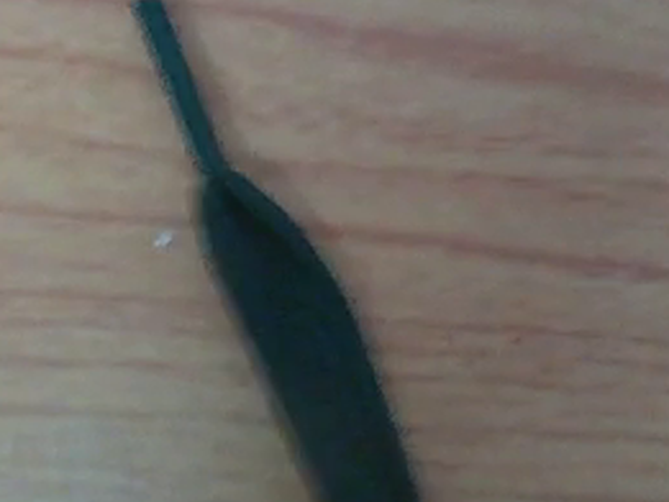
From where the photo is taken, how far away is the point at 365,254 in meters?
0.098

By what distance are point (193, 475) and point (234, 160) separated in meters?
0.031

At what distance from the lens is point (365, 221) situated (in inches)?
3.86

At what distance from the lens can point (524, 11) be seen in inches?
3.78

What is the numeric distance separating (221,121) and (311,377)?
0.027m

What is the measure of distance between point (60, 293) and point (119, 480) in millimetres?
20

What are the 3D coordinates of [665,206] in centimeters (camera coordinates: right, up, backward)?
(3.2, 0.4, -9.5)

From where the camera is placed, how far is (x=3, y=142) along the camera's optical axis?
0.102 metres

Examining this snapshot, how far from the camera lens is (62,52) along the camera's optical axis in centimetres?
10.1

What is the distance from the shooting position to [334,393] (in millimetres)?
97

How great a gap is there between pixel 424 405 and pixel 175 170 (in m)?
0.034

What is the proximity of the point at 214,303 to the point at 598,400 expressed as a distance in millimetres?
39

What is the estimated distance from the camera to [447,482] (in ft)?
0.320

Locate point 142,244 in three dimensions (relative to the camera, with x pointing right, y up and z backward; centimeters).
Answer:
(-1.9, 0.1, -10.0)

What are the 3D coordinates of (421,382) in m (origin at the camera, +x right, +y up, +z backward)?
(0.009, -0.013, -0.098)

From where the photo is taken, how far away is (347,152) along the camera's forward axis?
9.8 centimetres

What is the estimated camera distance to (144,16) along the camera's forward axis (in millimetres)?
99
